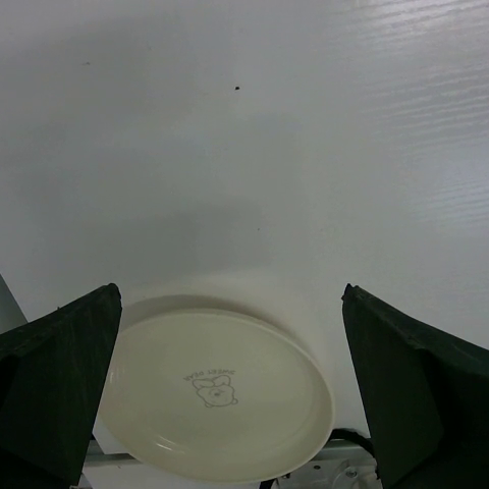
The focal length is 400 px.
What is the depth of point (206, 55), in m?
0.221
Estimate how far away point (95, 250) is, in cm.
28.7
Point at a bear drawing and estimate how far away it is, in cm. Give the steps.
Location: (216, 391)
Endpoints: (199, 395), (233, 389)
Span in pixels = √((233 - 199)² + (395 - 389)²) = 35 px
True span ≈ 3.1 cm
Distance from the camera = focal length · true span / span in pixels = 400 · 3.1 / 35 = 35.4 cm
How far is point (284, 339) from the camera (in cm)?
29.1
